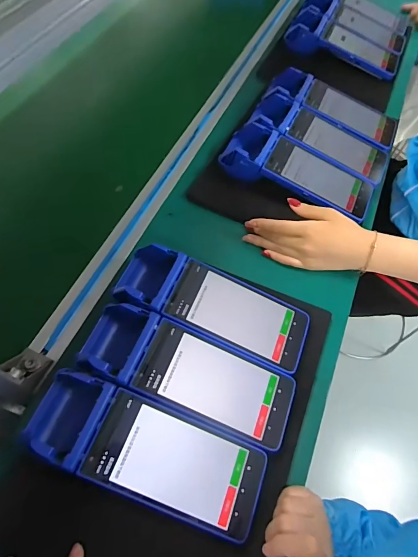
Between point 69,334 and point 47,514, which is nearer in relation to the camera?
point 47,514

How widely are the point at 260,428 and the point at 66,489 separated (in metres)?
0.191

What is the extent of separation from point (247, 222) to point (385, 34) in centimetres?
58.2

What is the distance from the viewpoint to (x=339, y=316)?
17.59 inches

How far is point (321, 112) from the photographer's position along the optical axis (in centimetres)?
56.9

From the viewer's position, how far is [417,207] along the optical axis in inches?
26.38

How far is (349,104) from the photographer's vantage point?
2.000 ft

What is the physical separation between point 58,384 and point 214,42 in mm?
860

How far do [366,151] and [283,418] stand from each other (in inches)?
16.91

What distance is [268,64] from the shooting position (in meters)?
0.710

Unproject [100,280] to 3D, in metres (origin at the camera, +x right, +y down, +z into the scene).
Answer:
(-0.140, 0.002, 0.458)

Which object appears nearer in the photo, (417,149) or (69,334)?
(69,334)

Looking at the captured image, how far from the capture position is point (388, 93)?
70.2cm

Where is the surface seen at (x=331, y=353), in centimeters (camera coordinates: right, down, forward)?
(14.7, 9.0, 42.5)

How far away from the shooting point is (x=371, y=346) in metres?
1.292

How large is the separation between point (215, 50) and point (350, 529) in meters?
0.931

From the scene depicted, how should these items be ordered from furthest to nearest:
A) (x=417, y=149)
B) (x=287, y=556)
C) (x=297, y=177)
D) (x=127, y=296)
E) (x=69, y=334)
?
(x=417, y=149) > (x=297, y=177) > (x=69, y=334) > (x=127, y=296) > (x=287, y=556)

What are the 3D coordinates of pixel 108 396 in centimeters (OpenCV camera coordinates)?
(-9.4, 11.0, 33.2)

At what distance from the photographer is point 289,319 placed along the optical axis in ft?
1.355

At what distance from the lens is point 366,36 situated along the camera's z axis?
28.05 inches

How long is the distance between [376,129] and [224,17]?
22.21 inches

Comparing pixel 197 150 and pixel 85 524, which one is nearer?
pixel 85 524

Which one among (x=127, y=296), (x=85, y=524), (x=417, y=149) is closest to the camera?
(x=85, y=524)
